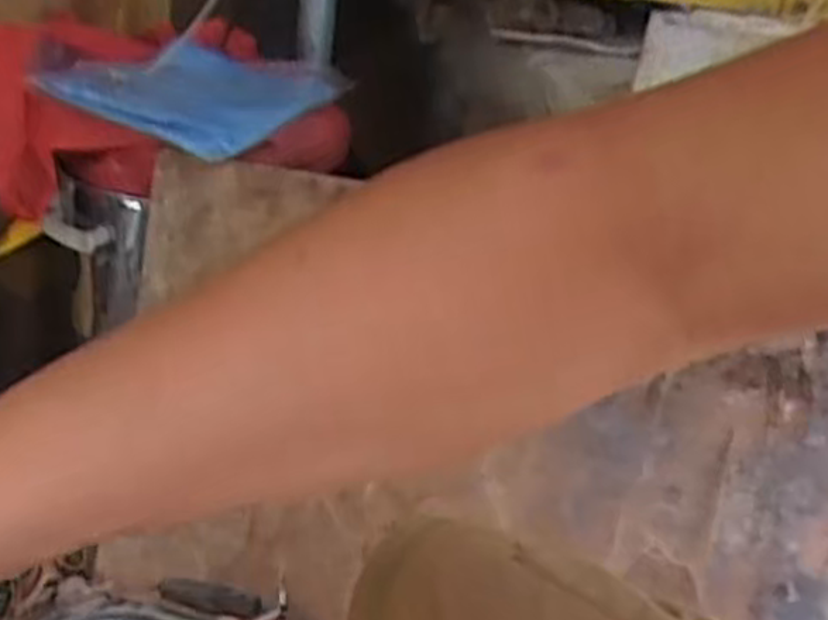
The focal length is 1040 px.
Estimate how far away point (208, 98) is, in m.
1.199
